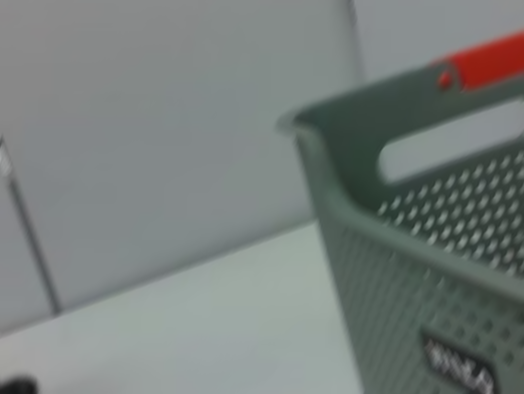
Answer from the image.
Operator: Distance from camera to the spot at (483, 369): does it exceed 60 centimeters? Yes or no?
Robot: no
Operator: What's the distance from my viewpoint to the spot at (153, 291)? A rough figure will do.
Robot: 86 centimeters
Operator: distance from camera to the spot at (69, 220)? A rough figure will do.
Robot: 86 centimeters
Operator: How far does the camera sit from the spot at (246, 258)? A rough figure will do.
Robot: 88 centimeters
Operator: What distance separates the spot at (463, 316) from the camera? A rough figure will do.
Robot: 36 centimeters
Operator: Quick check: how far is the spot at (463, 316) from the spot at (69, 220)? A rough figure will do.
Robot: 58 centimeters
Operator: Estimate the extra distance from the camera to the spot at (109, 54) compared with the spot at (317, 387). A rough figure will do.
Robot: 23 centimeters
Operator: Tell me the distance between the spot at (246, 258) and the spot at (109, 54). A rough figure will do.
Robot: 24 centimeters
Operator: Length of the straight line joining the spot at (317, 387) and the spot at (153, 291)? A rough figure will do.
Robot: 30 centimeters
